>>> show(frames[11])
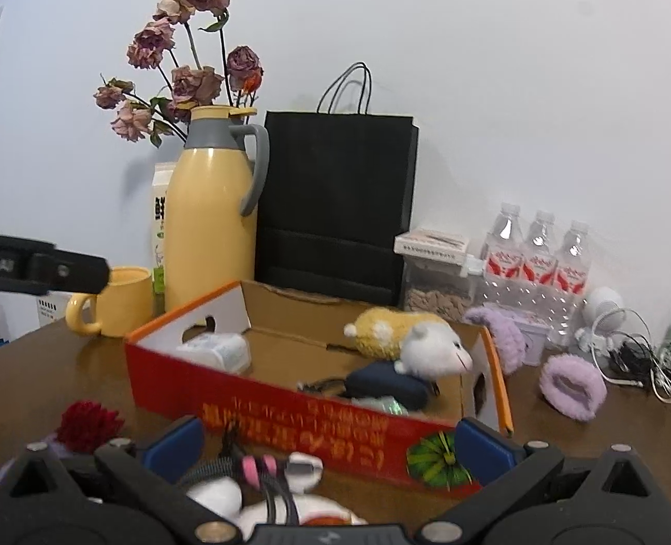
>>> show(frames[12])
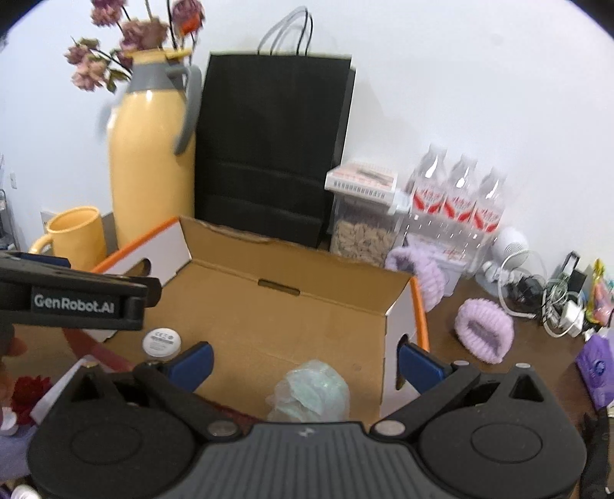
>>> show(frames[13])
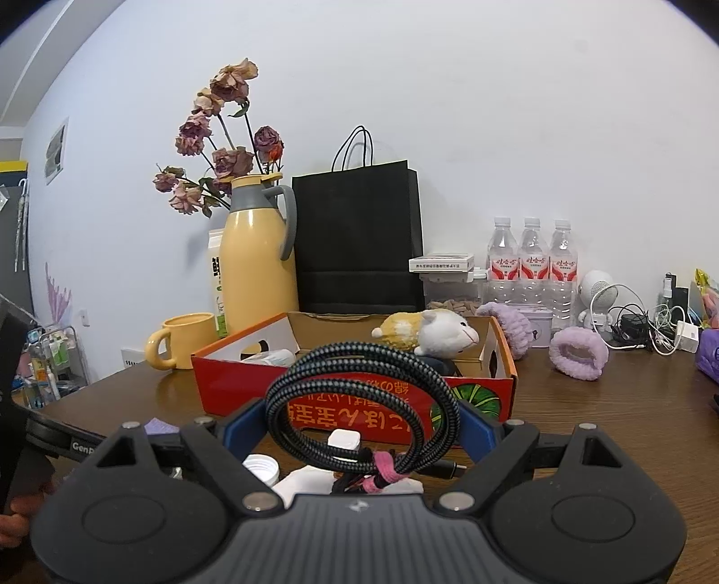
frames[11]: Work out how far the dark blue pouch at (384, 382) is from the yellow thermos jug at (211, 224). That's roughly 32.3 centimeters.
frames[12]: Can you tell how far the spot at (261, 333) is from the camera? That's 31.4 centimeters.
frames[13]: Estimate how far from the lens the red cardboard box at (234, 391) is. That's 32.8 centimeters.
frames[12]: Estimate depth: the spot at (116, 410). It's roughly 5.3 centimeters from the lens.
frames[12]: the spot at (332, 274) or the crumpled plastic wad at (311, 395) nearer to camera The closer one is the crumpled plastic wad at (311, 395).
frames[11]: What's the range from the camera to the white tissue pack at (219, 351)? Depth: 34.7 centimeters.
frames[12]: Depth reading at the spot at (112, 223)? About 47.1 centimeters from the camera.
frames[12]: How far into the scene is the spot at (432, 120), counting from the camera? About 42.5 centimeters.
